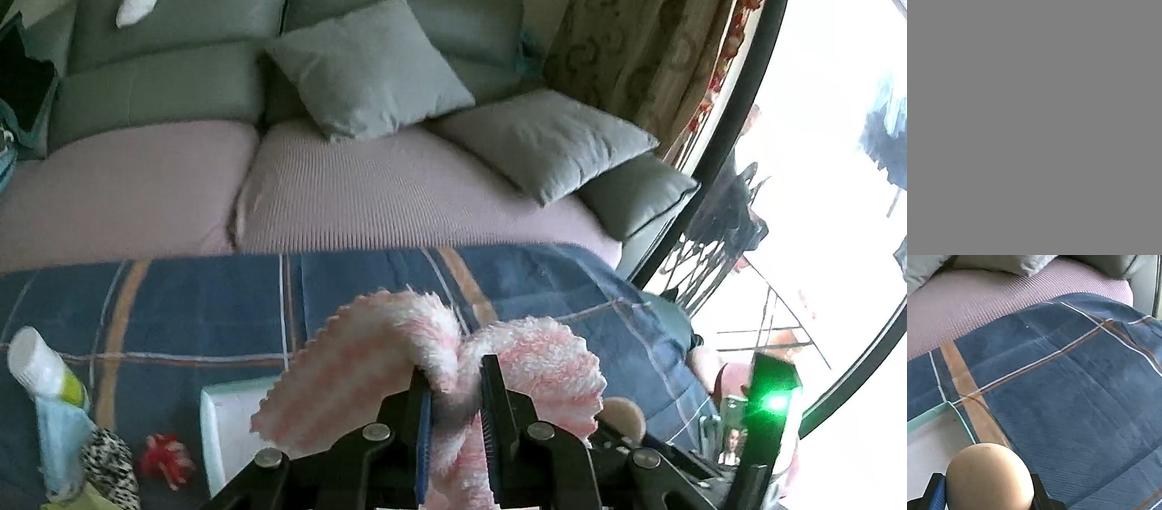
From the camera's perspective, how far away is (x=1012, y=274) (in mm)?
562

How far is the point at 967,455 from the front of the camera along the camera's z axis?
102 millimetres

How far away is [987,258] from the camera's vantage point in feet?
1.909

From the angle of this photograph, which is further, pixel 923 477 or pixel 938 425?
pixel 938 425

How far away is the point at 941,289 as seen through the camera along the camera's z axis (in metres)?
0.591

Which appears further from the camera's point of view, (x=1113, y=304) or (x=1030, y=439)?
(x=1113, y=304)

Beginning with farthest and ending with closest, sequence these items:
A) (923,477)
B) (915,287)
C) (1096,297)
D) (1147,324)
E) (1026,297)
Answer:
1. (915,287)
2. (1026,297)
3. (1096,297)
4. (1147,324)
5. (923,477)

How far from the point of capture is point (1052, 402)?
0.261m

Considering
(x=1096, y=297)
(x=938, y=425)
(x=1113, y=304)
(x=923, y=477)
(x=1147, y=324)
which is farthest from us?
(x=1096, y=297)

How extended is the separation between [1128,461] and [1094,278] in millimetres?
486

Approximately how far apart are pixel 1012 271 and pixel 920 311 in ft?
0.794

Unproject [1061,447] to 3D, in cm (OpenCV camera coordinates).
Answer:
(2.7, 6.0, 22.1)

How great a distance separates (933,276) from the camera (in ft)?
2.316

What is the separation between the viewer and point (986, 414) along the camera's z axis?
0.264m

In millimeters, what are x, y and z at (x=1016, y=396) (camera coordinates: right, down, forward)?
(-20, 16, 275)

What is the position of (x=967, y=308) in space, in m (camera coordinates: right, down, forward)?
(-0.135, -0.161, 0.481)

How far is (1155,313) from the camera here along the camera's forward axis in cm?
69.8

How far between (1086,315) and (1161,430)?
20.8cm

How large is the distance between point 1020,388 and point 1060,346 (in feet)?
0.290

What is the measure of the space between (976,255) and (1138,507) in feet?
2.272

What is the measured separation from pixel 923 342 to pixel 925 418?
240 mm

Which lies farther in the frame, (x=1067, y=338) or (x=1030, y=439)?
(x=1067, y=338)

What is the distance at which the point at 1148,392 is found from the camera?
0.810 ft
